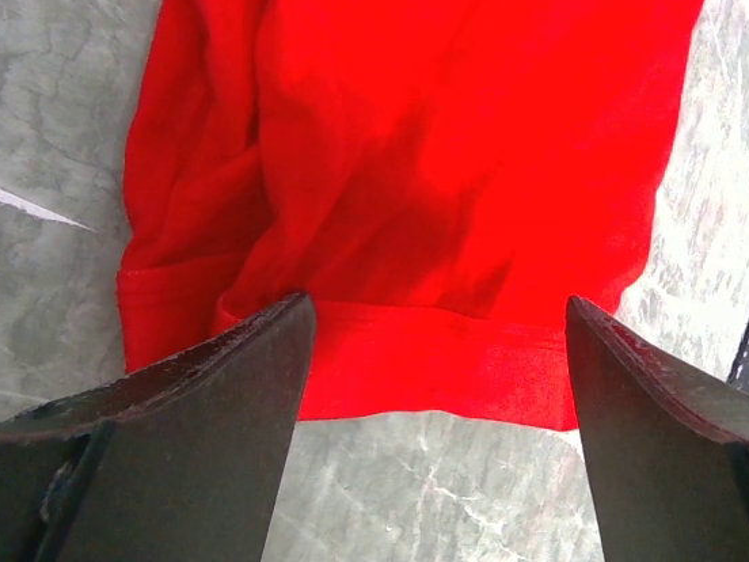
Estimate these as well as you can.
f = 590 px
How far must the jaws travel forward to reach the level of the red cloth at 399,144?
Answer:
3.8 centimeters
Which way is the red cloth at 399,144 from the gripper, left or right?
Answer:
left
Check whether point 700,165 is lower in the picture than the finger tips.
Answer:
no
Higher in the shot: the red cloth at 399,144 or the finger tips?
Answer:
the red cloth at 399,144
